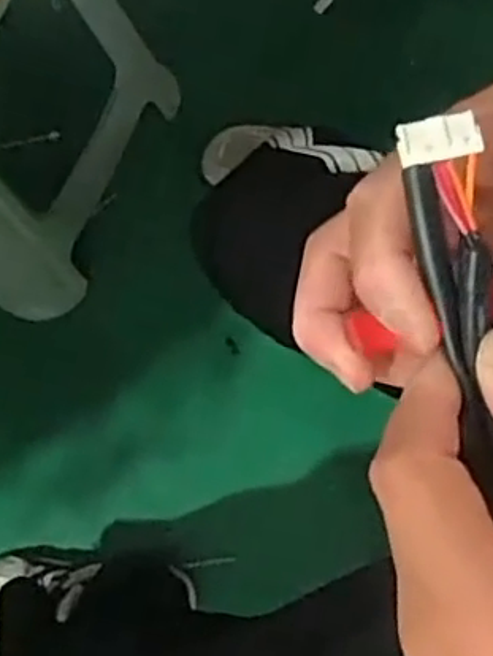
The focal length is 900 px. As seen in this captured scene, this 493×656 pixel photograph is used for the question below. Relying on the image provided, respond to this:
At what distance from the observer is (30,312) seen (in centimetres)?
106.5

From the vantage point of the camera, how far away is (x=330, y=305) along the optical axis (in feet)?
0.858

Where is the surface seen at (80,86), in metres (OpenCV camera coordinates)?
(-0.203, -0.299, 1.107)

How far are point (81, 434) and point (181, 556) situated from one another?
17.6 centimetres

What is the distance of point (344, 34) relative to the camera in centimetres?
117.6

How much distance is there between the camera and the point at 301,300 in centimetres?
26.3

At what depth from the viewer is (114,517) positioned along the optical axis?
101.7 centimetres

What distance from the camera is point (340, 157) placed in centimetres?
61.4

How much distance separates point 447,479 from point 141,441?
85.8cm

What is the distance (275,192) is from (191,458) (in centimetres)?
40.9

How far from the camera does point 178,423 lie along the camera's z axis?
1.037 meters

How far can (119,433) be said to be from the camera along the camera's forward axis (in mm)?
1037

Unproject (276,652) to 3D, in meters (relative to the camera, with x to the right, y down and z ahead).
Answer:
(0.018, 0.173, 0.497)

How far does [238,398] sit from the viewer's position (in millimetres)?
1041

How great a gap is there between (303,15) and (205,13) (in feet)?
0.422

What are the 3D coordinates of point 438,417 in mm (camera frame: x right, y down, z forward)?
(44, 20, 206)

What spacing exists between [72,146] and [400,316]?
99.4 cm
